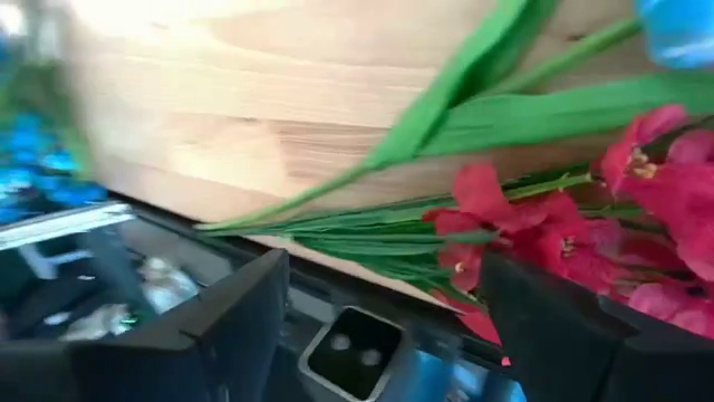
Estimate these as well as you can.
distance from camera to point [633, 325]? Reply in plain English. 6.1 cm, roughly.
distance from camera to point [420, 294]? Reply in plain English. 18.4 cm, roughly.
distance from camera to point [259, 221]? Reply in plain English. 23.9 cm, roughly.
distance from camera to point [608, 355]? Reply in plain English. 6.3 cm, roughly.
